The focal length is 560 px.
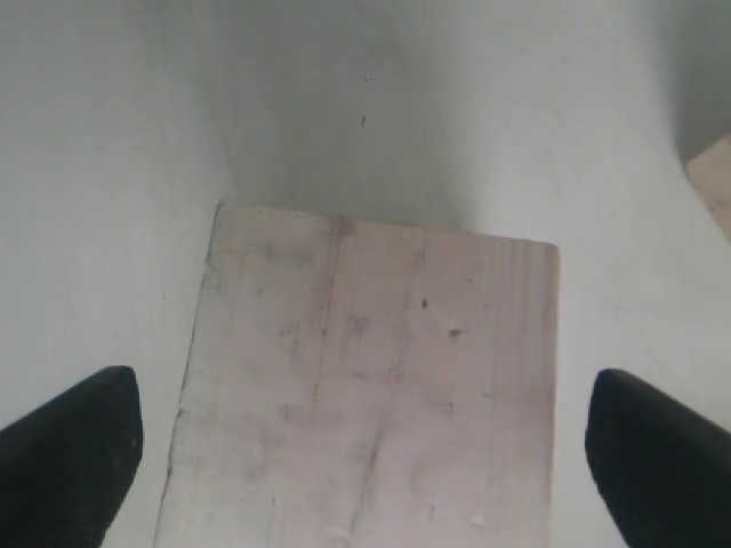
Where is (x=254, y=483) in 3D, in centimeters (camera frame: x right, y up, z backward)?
(-2.3, -4.8, -11.7)

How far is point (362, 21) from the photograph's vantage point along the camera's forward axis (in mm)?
236

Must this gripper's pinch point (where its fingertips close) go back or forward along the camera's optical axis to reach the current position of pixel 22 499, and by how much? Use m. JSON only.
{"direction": "back", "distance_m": 0.039}

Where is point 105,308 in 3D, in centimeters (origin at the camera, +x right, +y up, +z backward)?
(-9.7, -2.1, -21.3)

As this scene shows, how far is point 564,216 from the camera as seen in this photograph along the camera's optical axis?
21.5 cm

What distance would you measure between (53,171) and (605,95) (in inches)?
8.71

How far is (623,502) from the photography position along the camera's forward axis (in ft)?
0.351

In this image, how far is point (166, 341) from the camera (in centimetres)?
20.9

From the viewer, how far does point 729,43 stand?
22.9 cm

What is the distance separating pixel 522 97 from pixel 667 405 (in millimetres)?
155

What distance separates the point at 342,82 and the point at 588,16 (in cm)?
10.5

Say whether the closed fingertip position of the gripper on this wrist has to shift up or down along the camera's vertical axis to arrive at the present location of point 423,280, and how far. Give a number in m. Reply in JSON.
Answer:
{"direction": "up", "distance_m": 0.028}

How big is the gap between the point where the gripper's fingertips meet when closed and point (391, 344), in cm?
1.5

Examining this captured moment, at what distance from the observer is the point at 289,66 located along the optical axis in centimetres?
23.2

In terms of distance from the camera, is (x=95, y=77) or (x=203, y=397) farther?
(x=95, y=77)

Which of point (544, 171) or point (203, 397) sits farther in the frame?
point (544, 171)

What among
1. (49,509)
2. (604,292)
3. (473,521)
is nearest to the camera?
(49,509)

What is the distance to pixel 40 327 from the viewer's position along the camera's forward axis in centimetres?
21.2

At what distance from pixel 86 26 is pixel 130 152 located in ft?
0.200

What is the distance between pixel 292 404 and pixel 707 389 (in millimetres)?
158

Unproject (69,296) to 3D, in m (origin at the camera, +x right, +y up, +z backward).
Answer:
(-0.111, -0.016, -0.214)

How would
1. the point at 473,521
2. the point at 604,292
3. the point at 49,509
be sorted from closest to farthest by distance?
the point at 49,509
the point at 473,521
the point at 604,292

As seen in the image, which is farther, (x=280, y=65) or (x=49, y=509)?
(x=280, y=65)

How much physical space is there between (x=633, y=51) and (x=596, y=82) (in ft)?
0.067

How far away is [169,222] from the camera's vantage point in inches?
8.64

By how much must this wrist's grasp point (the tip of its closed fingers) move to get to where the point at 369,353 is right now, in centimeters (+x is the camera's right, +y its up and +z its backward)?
(0.0, 1.2, -0.2)

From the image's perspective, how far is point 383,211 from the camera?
217mm
